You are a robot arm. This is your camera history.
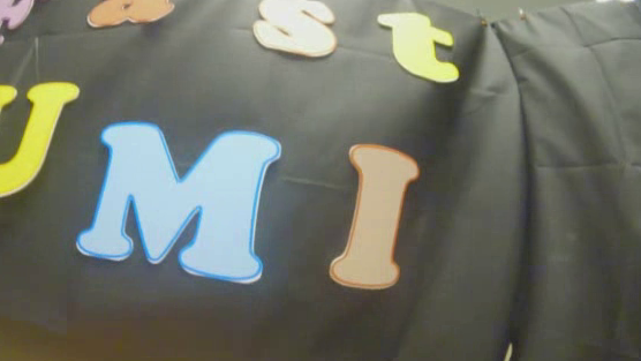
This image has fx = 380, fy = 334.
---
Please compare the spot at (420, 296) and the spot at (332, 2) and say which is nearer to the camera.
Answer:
the spot at (420, 296)
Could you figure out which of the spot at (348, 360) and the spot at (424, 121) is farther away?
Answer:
the spot at (424, 121)
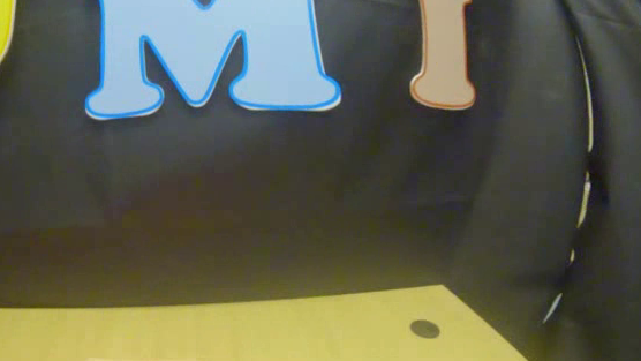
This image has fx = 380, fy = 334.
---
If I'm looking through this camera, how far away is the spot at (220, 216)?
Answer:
20.8 in
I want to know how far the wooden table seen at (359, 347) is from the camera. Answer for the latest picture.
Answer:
19.5 in
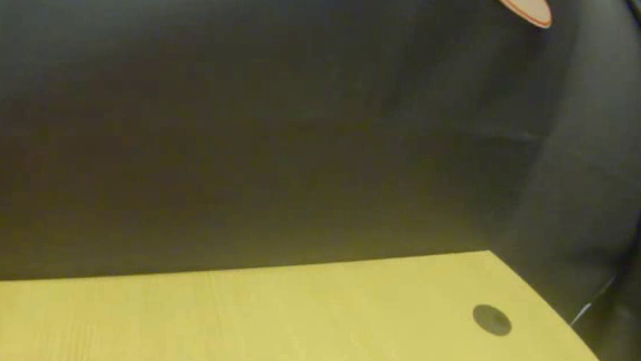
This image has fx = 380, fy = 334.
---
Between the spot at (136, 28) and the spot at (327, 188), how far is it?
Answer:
9.1 in
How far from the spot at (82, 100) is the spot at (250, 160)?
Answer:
5.9 in
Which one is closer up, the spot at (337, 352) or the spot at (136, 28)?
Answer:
the spot at (136, 28)
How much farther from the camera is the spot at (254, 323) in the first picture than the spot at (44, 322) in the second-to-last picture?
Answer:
7.8 in
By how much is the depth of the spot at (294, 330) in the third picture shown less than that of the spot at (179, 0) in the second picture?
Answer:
5.5 in
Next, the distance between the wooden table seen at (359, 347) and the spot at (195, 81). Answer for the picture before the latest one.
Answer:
19.2 in
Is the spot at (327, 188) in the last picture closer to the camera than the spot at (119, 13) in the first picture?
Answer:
yep
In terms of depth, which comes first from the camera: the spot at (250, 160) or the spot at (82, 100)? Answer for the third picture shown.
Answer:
the spot at (82, 100)
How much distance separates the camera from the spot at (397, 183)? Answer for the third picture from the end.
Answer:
29.2 in
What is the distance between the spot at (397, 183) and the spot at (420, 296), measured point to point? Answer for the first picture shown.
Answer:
10.3 in
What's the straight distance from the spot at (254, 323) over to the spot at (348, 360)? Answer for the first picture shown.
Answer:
8.9 in
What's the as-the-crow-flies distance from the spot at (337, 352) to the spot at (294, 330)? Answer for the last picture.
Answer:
1.8 in
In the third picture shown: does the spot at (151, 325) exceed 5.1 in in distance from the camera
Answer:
yep
